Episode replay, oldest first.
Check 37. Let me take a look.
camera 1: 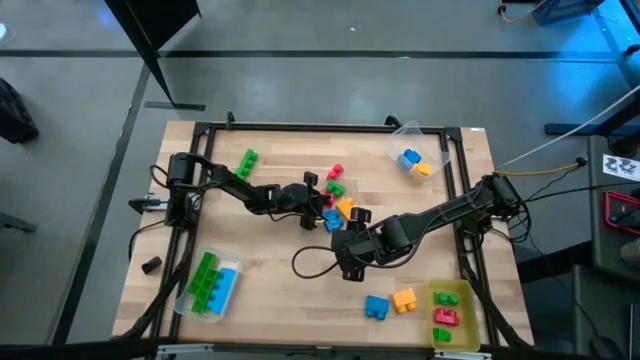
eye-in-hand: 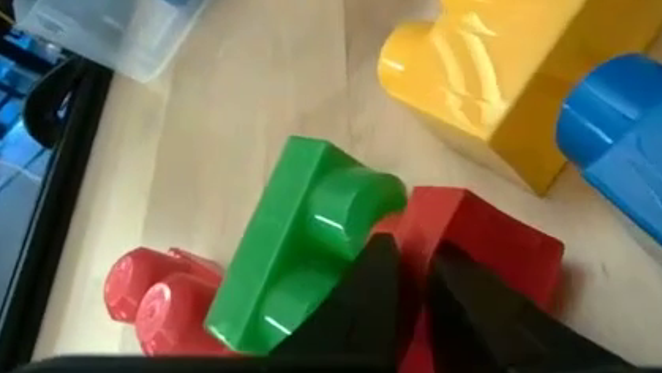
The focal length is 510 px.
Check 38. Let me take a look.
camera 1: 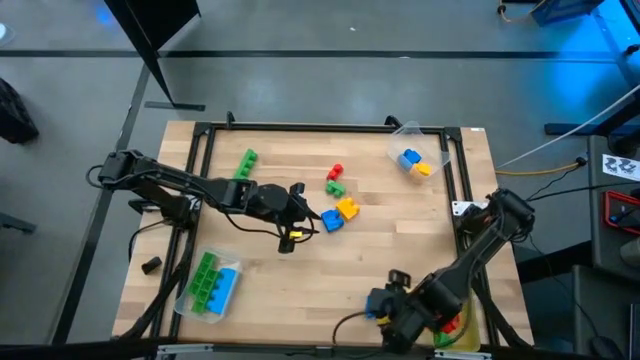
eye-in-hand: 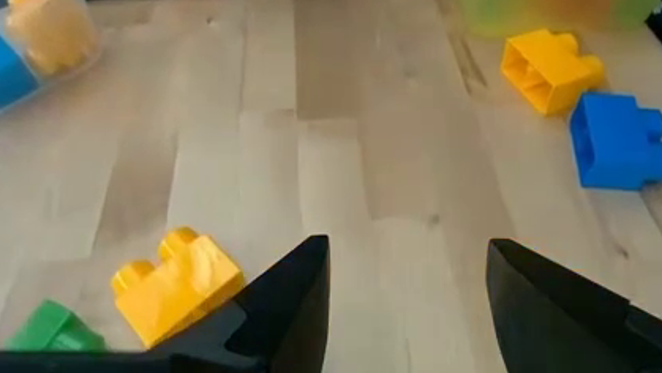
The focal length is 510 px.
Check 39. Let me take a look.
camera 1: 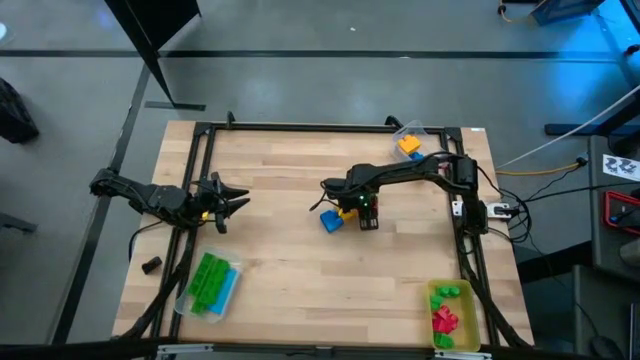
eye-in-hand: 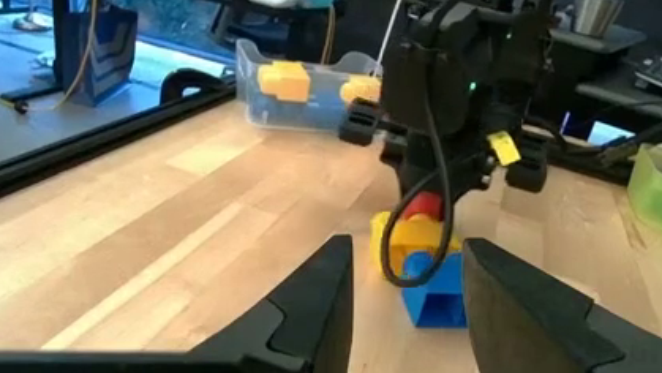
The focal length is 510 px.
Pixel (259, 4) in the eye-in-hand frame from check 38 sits 512 millimeters from the camera.
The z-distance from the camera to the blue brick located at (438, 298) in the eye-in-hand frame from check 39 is 370 millimeters.
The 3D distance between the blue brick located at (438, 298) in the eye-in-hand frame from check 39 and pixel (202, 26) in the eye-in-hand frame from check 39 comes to 3372 millimeters.
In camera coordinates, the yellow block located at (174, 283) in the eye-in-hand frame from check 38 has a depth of 295 millimeters.
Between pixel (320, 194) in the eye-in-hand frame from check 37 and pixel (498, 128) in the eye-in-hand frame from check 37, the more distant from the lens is pixel (320, 194) in the eye-in-hand frame from check 37.
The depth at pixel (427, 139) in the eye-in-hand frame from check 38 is 389 millimeters.
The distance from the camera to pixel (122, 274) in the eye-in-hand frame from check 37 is 174 millimeters.
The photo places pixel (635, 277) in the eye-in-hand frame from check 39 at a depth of 477 millimeters.
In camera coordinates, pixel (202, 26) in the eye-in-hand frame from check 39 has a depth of 3401 millimeters.
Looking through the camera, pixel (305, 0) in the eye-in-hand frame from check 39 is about 2188 millimeters away.
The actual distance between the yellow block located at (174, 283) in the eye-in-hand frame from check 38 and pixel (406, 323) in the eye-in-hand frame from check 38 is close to 137 millimeters.
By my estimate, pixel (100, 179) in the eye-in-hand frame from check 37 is 322 millimeters from the camera.
